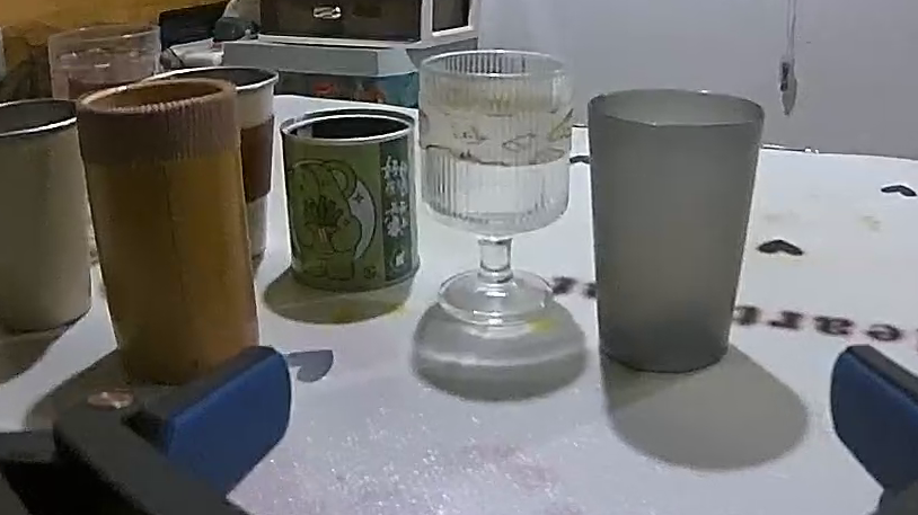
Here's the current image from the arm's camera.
Q: Working rightmost-first in the camera view, which should be grasped before the other, the tan cup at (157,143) or the grey tumbler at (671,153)?
1) the tan cup 2) the grey tumbler
A: 2)
Q: To push the tan cup off the farther of the photo's left and right edges, which side of it do I poke, left or right?
1) left 2) right
A: 1)
Q: Would cropping away the right half of this picture keep the grey tumbler in view?
1) yes 2) no
A: 2)
